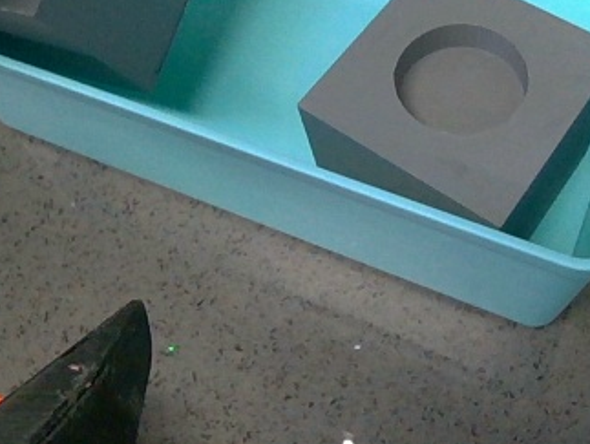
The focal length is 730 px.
Under 60 cm from the camera, point <225, 331>? Answer yes or no.

Yes.

Under 74 cm from the camera, point <159, 331>? Answer yes or no.

Yes.

Under 80 cm from the camera, point <231, 351>? Answer yes or no.

Yes.

Under 10 cm from the camera, point <578, 373>? Answer yes or no.

No.

Under 70 cm from the camera, point <53, 48>? Answer yes or no.

Yes.

